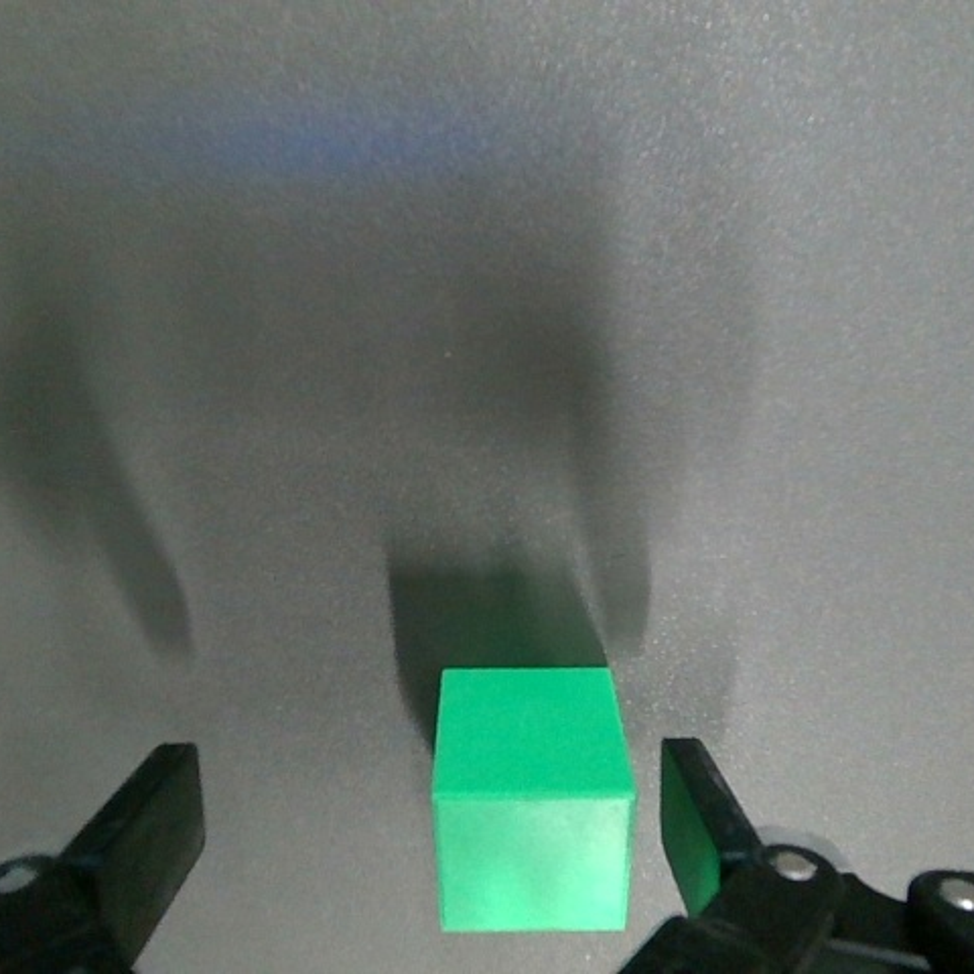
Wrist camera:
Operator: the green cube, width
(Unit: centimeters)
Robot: 3.4
